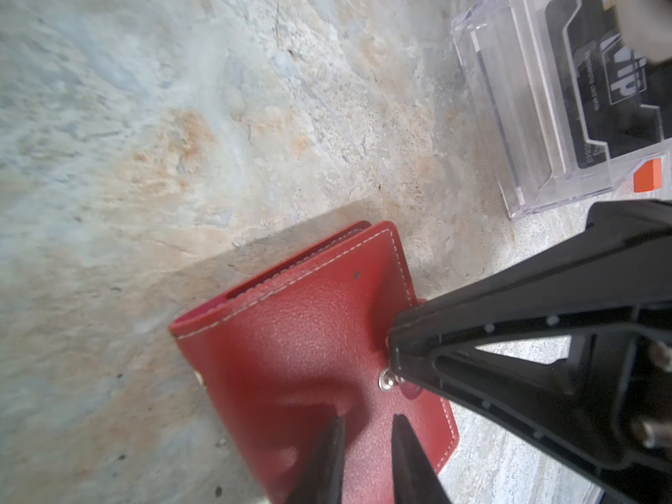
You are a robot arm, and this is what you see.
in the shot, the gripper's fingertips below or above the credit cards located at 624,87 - below
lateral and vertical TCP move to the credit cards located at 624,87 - right: 137 millimetres; up: 101 millimetres
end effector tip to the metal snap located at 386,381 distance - 24 millimetres
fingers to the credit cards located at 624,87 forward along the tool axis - 108 millimetres
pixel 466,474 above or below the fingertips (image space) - below
